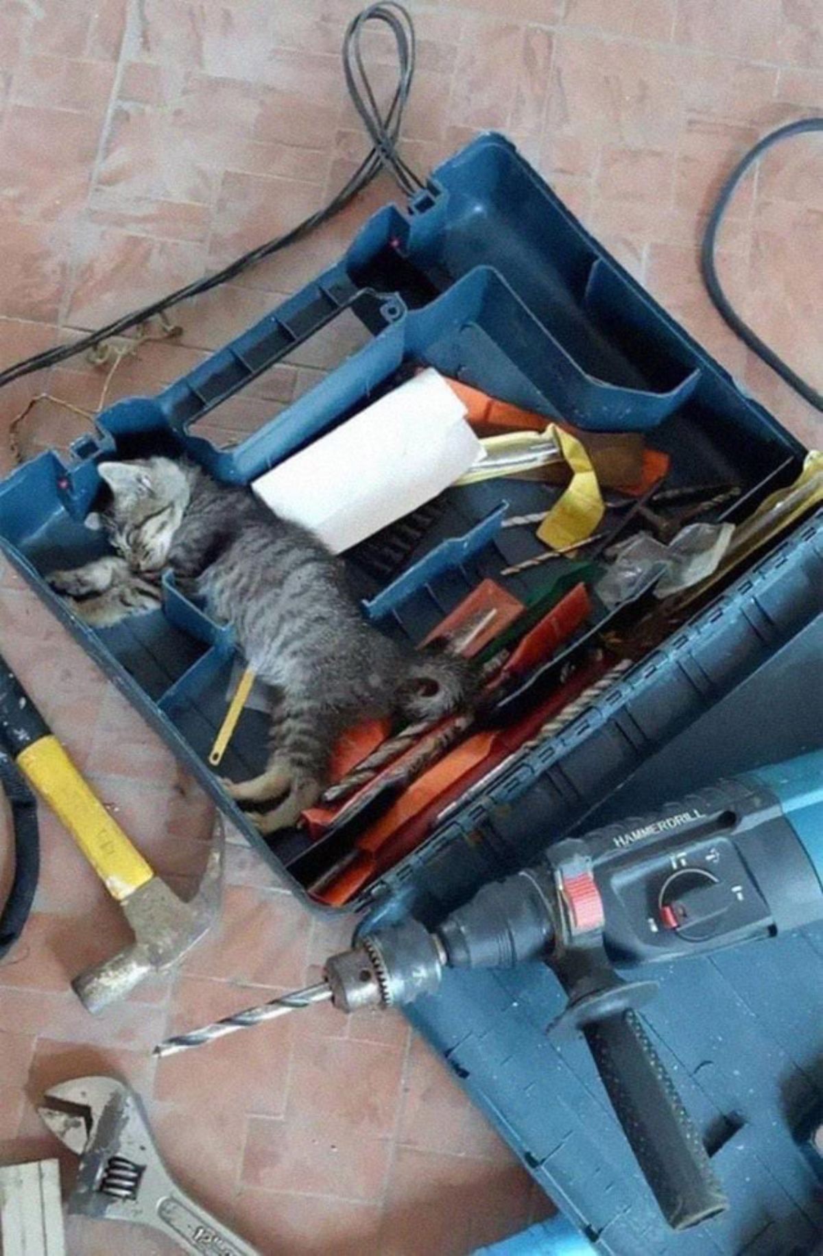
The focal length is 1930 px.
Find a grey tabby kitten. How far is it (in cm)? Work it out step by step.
Pixel: (263, 620)
Endpoints: (101, 472), (428, 717)
Size in pixels = √((428 - 101)² + (717 - 472)²) = 409 px
True size ≈ 25.4 cm
Depth = focal length × true size / size in pixels = 1930 × 25.4 / 409 = 119.9 cm
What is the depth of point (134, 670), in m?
1.20
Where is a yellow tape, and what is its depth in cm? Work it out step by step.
Pixel: (84, 816)
Endpoints: (31, 744), (136, 888)
Size in pixels = √((136 - 31)² + (888 - 744)²) = 178 px
True size ≈ 10.9 cm
Depth = focal length × true size / size in pixels = 1930 × 10.9 / 178 = 118.2 cm
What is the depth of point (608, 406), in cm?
123.1
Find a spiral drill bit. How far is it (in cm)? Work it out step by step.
Pixel: (247, 1019)
Endpoints: (152, 1053), (330, 987)
Size in pixels = √((330 - 152)² + (1053 - 987)²) = 190 px
True size ≈ 10.9 cm
Depth = focal length × true size / size in pixels = 1930 × 10.9 / 190 = 110.7 cm
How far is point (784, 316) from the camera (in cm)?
133.6
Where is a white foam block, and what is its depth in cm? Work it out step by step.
Pixel: (374, 465)
Endpoints: (282, 515), (465, 412)
Size in pixels = √((465 - 282)² + (515 - 412)²) = 210 px
True size ≈ 13.3 cm
Depth = focal length × true size / size in pixels = 1930 × 13.3 / 210 = 122.2 cm
